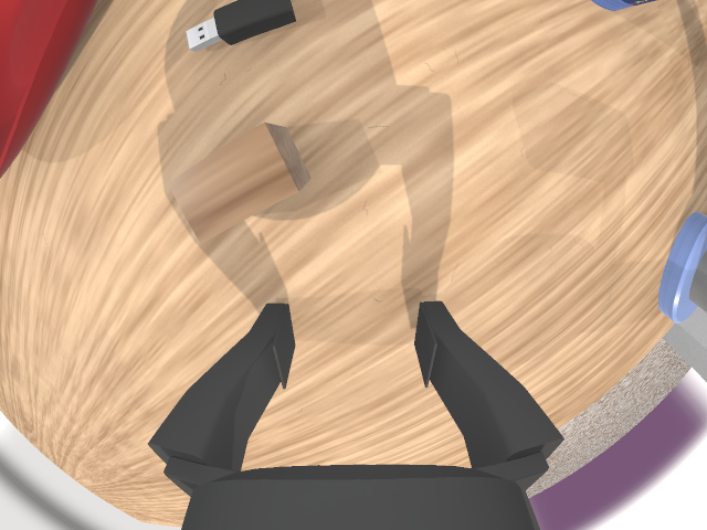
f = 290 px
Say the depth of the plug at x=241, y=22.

About 6.2 centimeters from the camera.

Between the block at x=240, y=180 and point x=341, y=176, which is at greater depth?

Point x=341, y=176, I'd say.

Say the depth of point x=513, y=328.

Close to 12.8 centimeters.

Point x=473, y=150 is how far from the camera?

It's roughly 9.4 centimeters from the lens.

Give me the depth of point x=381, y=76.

Estimated at 8.3 centimeters.

